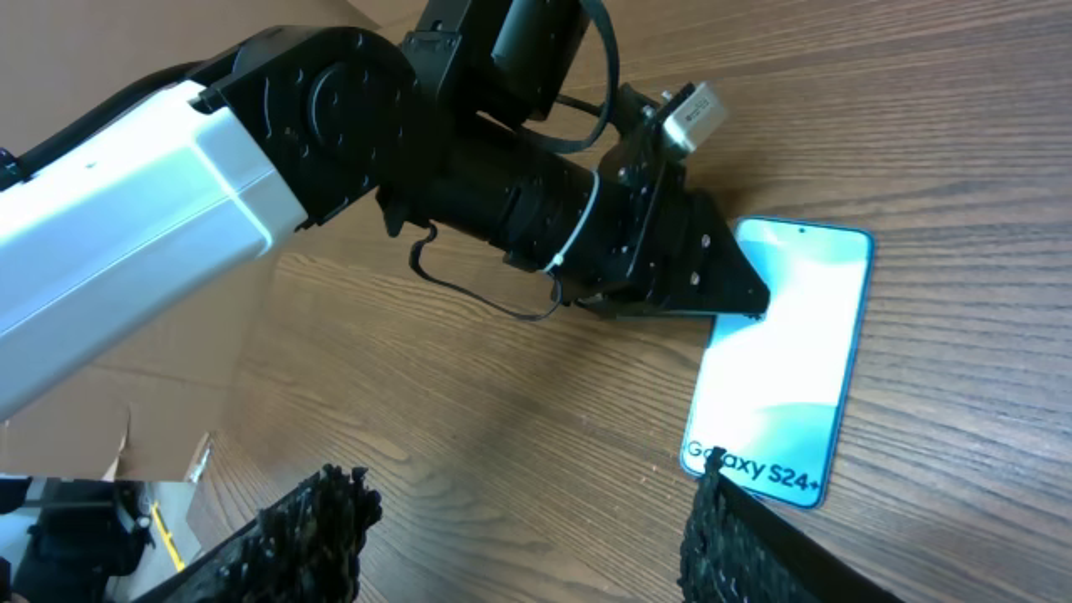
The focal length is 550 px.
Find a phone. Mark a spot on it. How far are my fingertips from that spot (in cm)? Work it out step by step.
Where the fingertips would meet: at (530, 498), depth ≈ 9.5 cm
Phone: at (773, 384), depth ≈ 31.7 cm
Ahead = object depth − fingertip depth = 31.7 − 9.5 = 22.2 cm
Right of the fingertips ≈ 14.2 cm
Down from the fingertips ≈ 1.5 cm
Straight-line distance = √(ahead² + right² + down²) = √(22.2² + 14.2² + 1.5²) = 26.4 cm
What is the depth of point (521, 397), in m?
0.45
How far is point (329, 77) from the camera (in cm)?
19.3
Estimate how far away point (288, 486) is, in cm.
64.5
